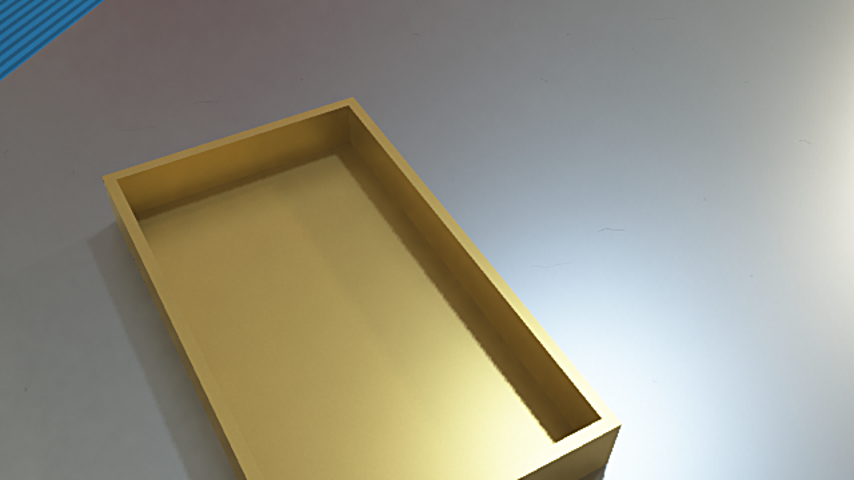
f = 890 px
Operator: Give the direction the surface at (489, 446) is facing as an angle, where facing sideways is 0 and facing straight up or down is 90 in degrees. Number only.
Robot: 90
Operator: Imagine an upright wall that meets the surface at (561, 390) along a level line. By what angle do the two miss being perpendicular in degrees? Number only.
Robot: 90
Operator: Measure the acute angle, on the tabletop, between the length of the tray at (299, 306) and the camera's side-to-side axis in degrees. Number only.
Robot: 60
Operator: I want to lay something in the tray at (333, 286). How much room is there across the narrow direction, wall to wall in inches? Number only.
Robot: 3.3
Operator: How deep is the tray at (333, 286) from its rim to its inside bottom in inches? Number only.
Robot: 0.7
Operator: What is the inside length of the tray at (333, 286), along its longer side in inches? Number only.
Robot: 5.9
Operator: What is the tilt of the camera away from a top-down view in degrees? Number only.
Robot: 43
